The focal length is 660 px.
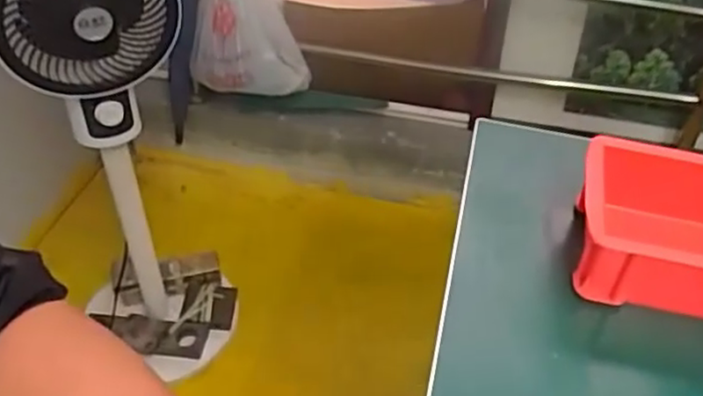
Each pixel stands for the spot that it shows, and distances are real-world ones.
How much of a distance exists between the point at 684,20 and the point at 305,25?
0.780 m

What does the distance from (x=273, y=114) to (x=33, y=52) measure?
2.234 ft

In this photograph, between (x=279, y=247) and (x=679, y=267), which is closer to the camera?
(x=679, y=267)

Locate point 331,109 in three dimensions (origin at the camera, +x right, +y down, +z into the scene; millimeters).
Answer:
(-45, -210, 1579)

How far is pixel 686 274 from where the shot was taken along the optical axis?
0.344m

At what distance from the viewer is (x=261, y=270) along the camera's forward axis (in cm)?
161.0

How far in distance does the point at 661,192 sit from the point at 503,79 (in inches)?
39.85

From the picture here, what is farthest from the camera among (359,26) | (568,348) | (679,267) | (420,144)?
(420,144)

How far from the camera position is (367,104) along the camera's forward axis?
5.162ft

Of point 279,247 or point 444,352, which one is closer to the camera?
point 444,352

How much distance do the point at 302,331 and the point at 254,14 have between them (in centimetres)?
70.1

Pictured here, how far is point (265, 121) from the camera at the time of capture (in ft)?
5.233

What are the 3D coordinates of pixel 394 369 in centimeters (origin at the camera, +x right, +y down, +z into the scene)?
(9.4, 36.2, 144.0)

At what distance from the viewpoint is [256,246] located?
1624 mm

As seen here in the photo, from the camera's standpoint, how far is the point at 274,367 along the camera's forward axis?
59.71 inches

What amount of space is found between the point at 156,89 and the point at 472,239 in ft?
4.687

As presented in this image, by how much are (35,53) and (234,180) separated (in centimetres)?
77.6

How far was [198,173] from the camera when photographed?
1.745 m

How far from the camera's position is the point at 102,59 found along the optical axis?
0.972m

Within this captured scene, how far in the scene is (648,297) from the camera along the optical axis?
371 mm

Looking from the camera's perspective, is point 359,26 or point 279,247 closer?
point 359,26

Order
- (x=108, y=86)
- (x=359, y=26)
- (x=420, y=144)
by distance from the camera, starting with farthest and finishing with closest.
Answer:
(x=420, y=144) → (x=359, y=26) → (x=108, y=86)

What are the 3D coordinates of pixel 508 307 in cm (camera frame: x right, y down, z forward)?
(10.1, 7.1, 42.4)
